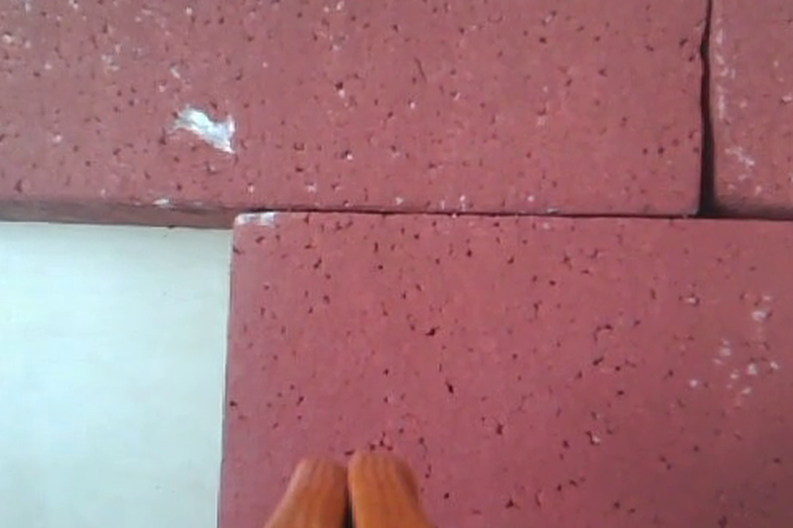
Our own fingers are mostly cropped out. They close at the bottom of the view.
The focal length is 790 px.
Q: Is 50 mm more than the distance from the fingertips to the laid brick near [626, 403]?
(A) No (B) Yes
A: (A) No
